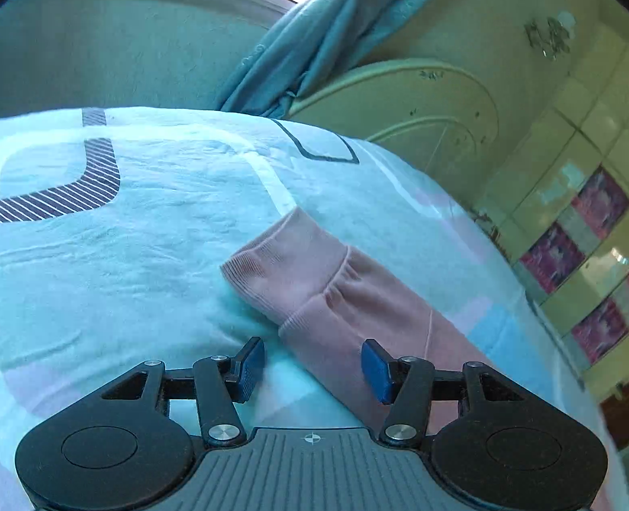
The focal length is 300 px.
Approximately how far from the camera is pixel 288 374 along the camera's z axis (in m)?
0.14

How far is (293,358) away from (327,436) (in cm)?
8.9

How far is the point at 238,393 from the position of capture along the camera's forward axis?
92 mm

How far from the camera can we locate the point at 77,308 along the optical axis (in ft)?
0.28

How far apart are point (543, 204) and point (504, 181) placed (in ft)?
1.22

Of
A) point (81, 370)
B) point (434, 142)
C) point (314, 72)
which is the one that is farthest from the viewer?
point (434, 142)

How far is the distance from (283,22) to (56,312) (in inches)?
22.09

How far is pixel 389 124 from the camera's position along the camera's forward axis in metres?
0.79

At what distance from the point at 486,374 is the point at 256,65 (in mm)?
565

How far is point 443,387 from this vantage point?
86 mm

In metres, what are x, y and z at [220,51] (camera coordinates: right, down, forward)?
(-0.172, -0.383, 0.449)

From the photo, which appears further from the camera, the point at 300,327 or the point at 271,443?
the point at 300,327

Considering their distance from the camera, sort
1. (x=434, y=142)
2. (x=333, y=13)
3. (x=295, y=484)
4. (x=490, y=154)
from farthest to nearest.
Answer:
1. (x=490, y=154)
2. (x=434, y=142)
3. (x=333, y=13)
4. (x=295, y=484)

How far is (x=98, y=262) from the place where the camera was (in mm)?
101

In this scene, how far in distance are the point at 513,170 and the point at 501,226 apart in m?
0.47

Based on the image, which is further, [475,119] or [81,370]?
[475,119]

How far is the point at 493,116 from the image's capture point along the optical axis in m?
1.14

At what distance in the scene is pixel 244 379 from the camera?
9.7 centimetres

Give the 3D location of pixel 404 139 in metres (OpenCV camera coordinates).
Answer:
(0.289, -0.376, 0.895)

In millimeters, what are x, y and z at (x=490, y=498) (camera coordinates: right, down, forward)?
(32, 42, 33)

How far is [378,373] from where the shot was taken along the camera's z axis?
4.37 inches

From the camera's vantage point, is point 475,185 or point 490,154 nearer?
point 490,154

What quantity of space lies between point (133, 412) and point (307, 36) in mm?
598
